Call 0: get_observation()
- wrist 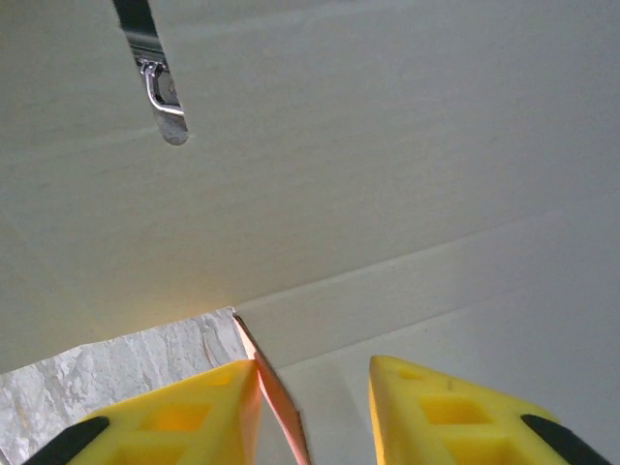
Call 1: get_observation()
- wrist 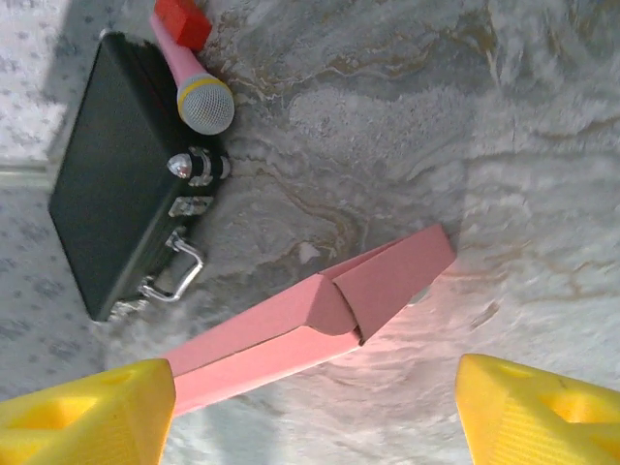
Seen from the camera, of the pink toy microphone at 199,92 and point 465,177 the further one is the pink toy microphone at 199,92.
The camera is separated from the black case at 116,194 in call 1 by 15.9 inches.
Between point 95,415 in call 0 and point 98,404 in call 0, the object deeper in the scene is point 98,404 in call 0.
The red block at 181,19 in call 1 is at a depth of 14.3 inches.
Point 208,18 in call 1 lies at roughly 15.1 inches from the camera.
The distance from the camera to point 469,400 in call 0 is 2.8 inches.
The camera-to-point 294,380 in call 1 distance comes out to 13.9 inches.
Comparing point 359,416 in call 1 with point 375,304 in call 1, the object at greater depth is point 359,416 in call 1.
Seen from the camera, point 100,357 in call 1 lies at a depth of 25.3 inches.
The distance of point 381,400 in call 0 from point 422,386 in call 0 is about 0.4 inches.
